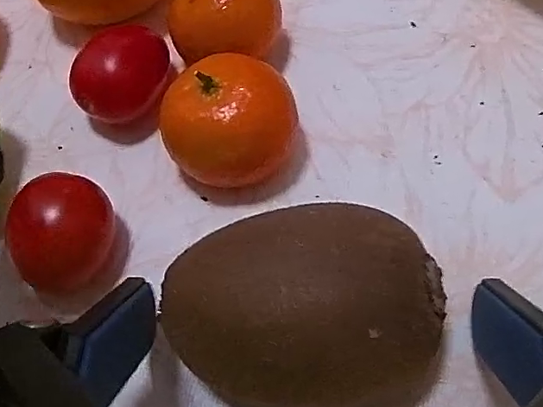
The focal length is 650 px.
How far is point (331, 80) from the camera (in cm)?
20.8
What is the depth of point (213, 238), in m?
0.134
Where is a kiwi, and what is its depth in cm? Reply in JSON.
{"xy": [301, 313], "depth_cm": 11.6}
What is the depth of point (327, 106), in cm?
20.2
